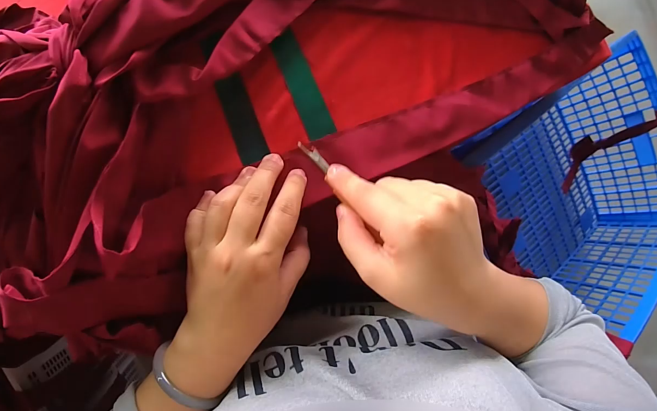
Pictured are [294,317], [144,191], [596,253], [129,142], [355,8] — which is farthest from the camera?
[596,253]

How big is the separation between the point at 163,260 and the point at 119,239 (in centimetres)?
3.7

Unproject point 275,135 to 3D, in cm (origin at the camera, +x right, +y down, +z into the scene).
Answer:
(-4.0, -5.2, 24.4)

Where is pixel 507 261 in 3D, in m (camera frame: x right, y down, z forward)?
(0.576, 0.188, 0.964)

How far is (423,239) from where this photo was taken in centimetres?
17.1

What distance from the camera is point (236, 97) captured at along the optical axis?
0.239 m

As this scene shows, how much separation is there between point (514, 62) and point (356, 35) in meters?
0.172

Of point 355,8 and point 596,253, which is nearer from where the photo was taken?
point 355,8

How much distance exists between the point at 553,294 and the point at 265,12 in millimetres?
356

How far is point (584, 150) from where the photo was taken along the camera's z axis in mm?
1137

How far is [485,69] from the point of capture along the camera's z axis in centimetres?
27.9

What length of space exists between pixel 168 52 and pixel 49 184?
0.423ft

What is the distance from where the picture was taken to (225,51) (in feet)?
0.672

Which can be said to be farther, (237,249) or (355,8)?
(355,8)

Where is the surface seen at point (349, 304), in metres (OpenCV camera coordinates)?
(0.021, 0.096, 0.317)

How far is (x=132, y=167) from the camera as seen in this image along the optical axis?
192 millimetres

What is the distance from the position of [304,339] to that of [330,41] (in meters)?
0.264

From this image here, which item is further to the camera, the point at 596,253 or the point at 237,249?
the point at 596,253

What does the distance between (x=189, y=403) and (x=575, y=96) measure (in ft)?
4.918

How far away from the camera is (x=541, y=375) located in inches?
8.24

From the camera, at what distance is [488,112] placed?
0.274m

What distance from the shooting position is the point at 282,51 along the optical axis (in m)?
0.246

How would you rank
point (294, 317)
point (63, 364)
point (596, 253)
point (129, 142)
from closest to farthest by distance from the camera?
point (129, 142), point (294, 317), point (63, 364), point (596, 253)
